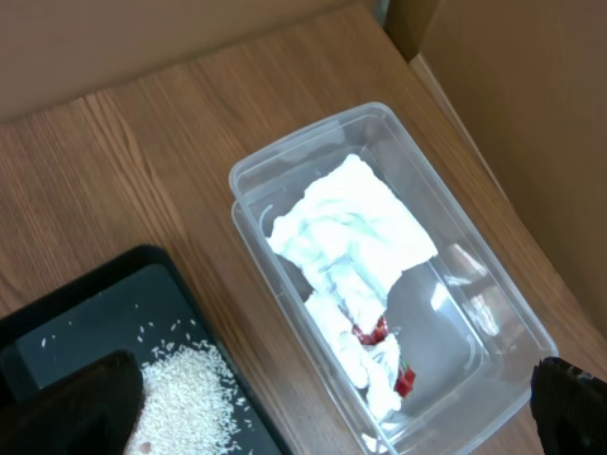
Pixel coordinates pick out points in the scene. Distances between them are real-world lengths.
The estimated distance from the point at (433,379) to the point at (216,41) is forty-eight centimetres.
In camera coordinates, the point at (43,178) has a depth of forty-six centimetres.
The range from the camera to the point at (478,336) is forty-five centimetres.
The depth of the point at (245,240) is forty-six centimetres.
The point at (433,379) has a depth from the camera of forty-four centimetres.
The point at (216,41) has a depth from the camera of fifty-two centimetres.
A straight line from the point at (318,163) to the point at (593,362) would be forty-one centimetres long.
